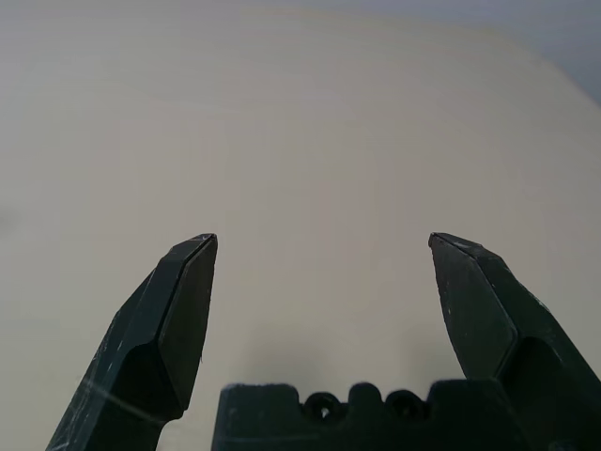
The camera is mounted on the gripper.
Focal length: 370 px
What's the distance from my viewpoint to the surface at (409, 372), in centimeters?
17.5 centimeters
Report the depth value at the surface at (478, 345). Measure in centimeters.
8.9 centimeters
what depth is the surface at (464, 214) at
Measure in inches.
10.7 inches
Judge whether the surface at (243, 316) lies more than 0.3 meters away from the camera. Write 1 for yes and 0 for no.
0
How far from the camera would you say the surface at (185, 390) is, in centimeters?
8.8 centimeters
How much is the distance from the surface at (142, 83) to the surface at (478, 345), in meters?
0.452 meters
